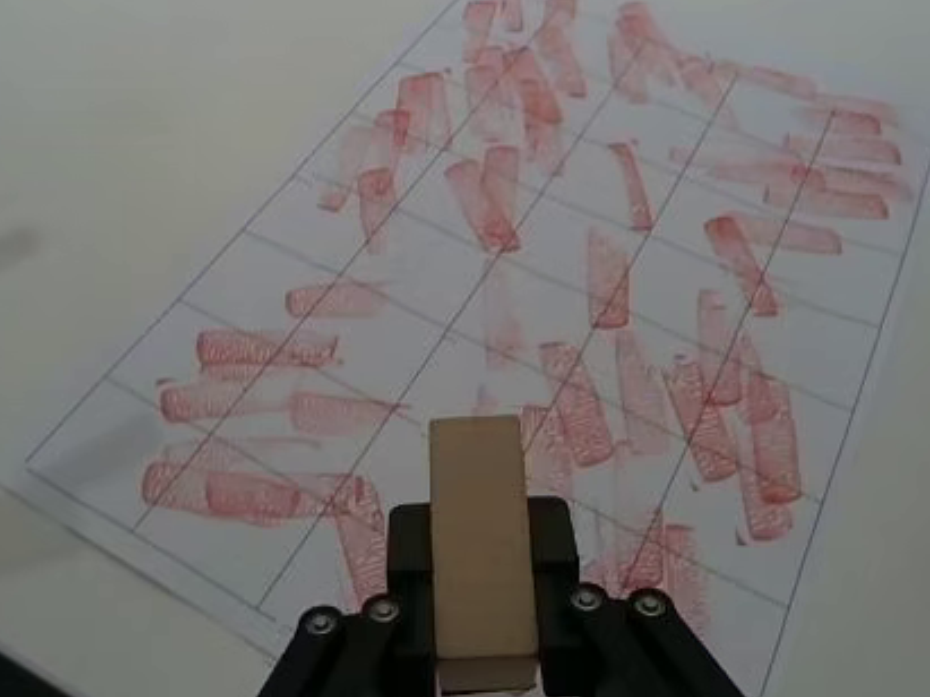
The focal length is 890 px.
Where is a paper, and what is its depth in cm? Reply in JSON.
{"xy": [609, 231], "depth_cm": 30.5}
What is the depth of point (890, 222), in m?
0.305
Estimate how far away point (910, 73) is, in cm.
34.4
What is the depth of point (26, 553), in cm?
24.7
